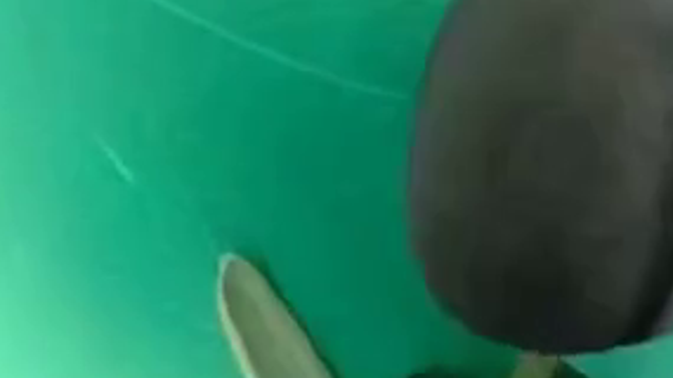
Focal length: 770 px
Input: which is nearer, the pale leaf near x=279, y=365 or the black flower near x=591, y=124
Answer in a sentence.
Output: In the depth comparison of the pale leaf near x=279, y=365 and the black flower near x=591, y=124, the closer one is the black flower.
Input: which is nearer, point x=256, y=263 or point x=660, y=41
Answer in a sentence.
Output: In the depth comparison of point x=256, y=263 and point x=660, y=41, the closer one is point x=660, y=41.
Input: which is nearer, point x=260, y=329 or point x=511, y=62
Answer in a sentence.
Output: In the depth comparison of point x=260, y=329 and point x=511, y=62, the closer one is point x=511, y=62.
